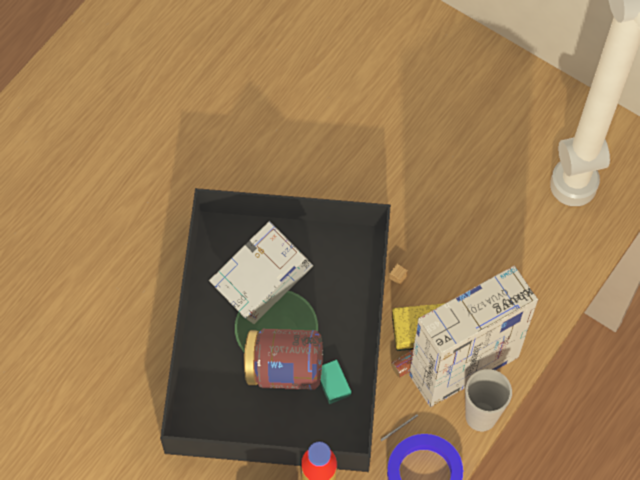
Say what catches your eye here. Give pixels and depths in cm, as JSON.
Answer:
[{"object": "jar", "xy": [283, 358], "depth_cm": 222.5}, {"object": "block", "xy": [398, 274], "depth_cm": 239.4}]

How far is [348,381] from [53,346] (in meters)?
0.448

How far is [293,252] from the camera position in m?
2.290

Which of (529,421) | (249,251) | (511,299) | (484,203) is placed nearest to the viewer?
(511,299)

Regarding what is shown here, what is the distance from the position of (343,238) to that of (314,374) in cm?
28.9

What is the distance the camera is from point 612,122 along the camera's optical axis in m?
2.532

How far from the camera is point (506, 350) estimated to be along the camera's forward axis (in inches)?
90.07

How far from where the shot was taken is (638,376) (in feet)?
10.410

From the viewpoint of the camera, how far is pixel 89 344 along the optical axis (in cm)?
236.4

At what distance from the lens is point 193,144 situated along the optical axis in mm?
2511

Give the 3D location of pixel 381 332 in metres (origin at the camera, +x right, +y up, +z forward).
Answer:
(0.093, -0.140, 2.375)

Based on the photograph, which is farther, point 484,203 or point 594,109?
point 484,203

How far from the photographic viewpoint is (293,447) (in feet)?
7.281

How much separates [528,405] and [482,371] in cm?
94.4

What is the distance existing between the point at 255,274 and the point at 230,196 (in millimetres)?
164

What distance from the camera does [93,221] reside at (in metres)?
2.452

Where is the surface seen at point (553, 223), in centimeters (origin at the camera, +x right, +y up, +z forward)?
(36.6, 2.6, 245.4)

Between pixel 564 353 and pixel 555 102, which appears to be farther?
pixel 564 353
